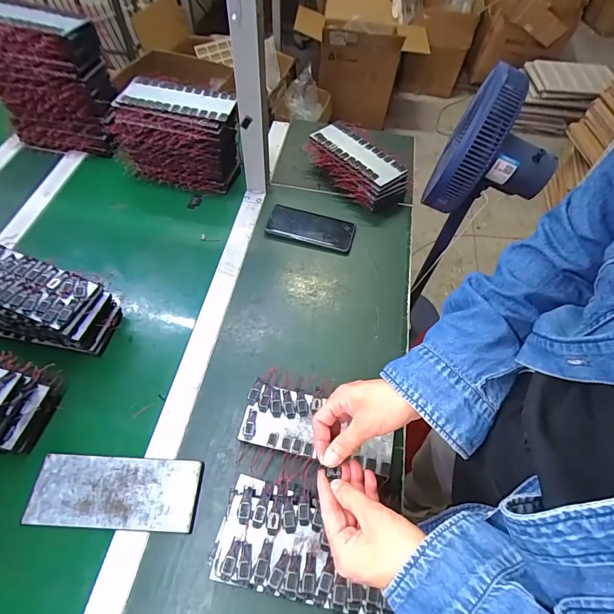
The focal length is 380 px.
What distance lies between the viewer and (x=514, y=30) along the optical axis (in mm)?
2073

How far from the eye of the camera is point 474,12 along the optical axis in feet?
7.168

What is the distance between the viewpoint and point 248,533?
0.432 metres

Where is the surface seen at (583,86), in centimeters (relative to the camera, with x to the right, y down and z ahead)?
(150.3, -120.0, 209.0)

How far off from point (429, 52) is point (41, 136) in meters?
1.881

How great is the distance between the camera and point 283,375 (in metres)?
0.571

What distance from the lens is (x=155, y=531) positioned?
1.505 feet

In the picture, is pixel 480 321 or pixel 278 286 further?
pixel 278 286

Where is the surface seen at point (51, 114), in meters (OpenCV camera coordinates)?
(-0.494, -0.371, 0.743)

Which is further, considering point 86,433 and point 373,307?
point 373,307

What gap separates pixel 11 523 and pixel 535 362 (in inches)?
23.23

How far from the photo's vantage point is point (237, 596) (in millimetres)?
429

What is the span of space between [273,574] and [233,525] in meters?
0.065

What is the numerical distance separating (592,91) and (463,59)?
726mm

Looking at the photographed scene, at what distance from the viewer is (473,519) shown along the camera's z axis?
12.96 inches

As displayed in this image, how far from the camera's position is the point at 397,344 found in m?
0.611

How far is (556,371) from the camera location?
0.287 metres

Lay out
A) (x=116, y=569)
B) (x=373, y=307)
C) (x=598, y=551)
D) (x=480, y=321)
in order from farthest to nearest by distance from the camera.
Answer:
(x=373, y=307)
(x=116, y=569)
(x=480, y=321)
(x=598, y=551)

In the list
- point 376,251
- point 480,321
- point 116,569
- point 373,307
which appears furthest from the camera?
point 376,251

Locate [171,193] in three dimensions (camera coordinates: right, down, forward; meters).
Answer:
(-0.266, -0.223, 0.757)

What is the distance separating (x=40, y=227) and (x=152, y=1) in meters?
1.826

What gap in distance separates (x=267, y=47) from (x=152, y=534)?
6.745 feet

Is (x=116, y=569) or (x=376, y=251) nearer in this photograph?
(x=116, y=569)
